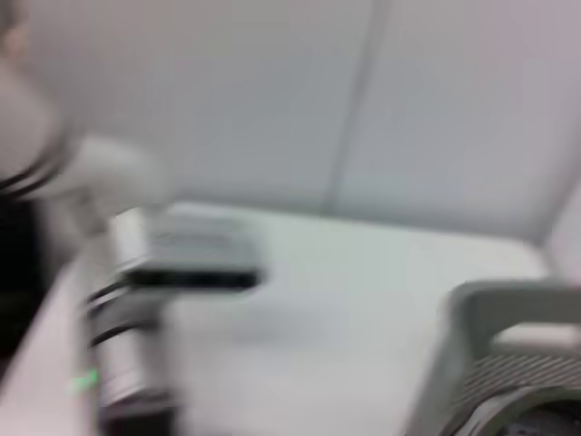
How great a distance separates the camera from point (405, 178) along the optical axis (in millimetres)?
759

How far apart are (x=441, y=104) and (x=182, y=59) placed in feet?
1.056

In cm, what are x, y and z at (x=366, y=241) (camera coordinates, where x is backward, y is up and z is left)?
(-70.5, -2.7, -9.0)

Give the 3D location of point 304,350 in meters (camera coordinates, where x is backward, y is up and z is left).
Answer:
(-0.557, -0.132, -0.008)

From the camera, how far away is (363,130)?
0.713m

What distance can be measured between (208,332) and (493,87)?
446mm

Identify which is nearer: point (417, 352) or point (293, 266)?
point (417, 352)

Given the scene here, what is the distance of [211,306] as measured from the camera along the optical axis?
0.587m

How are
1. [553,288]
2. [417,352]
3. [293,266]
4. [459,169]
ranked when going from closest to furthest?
[553,288]
[417,352]
[293,266]
[459,169]

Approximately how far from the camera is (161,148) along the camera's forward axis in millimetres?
721

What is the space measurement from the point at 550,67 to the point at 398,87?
0.179 m

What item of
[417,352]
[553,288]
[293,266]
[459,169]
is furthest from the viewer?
[459,169]

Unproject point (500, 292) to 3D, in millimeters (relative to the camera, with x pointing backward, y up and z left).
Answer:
(-395, -51, -146)

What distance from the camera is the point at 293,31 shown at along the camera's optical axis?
0.632m

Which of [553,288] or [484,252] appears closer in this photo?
[553,288]

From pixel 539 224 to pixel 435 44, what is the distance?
0.330 metres

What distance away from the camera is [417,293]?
641mm

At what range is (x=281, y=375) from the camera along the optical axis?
0.531m

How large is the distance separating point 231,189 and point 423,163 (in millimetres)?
263

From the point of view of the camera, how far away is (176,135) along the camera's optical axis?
710 millimetres

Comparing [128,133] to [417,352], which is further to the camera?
[128,133]

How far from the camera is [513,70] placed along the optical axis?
0.664m

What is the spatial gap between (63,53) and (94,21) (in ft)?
0.190
